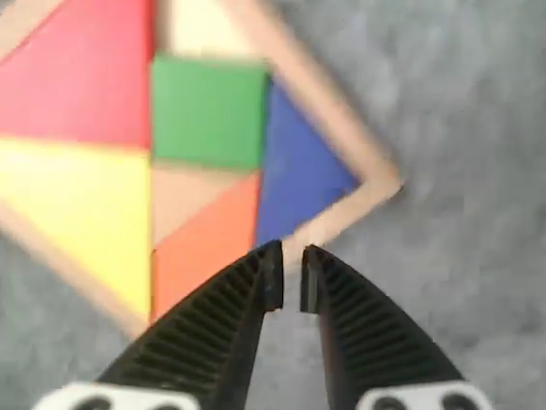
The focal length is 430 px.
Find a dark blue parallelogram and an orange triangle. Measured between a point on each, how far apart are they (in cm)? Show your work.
Dark blue parallelogram: pixel (298, 173), depth ≈ 15.8 cm
Orange triangle: pixel (198, 250), depth ≈ 16.6 cm
Offset across the image ≈ 4.8 cm
Depth offset = 16.6 - 15.8 = 0.8 cm
Distance = √(offset across the image² + depth offset²) = √(4.8² + 0.8²) = 4.9 cm
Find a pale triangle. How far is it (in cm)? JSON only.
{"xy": [198, 18], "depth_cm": 14.0}
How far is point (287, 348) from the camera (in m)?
0.189
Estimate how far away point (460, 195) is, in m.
0.166
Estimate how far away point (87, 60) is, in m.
0.135
